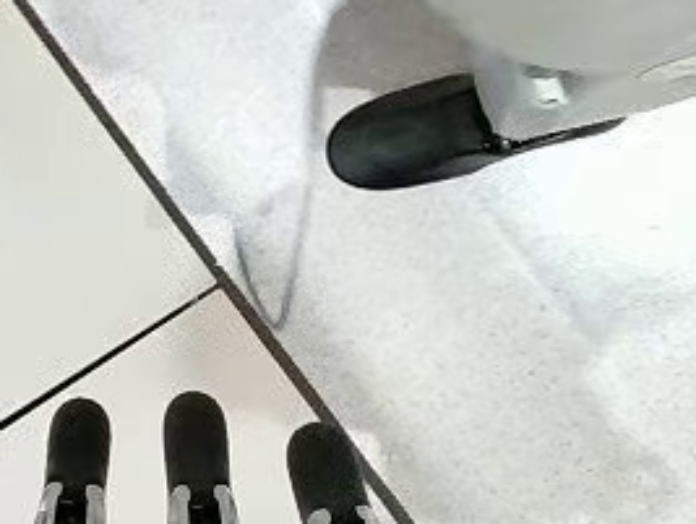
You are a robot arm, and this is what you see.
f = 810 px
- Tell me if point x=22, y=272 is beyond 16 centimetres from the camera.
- Yes.
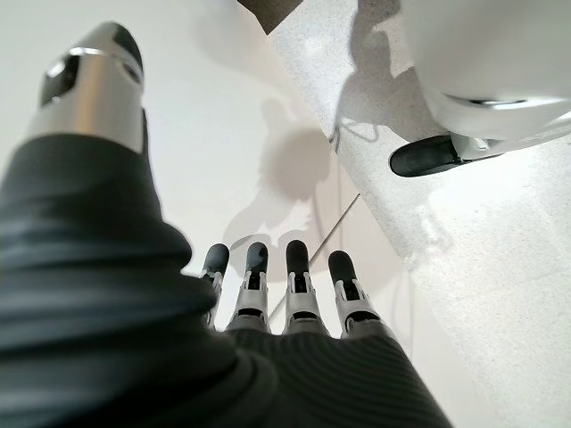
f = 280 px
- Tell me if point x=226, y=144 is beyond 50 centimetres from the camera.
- No.
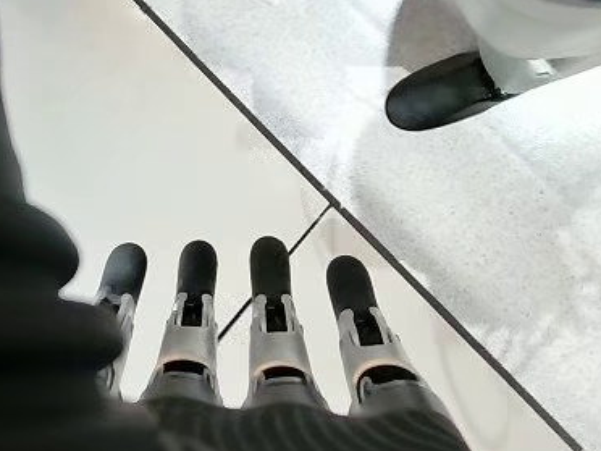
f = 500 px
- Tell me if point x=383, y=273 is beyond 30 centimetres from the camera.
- Yes.
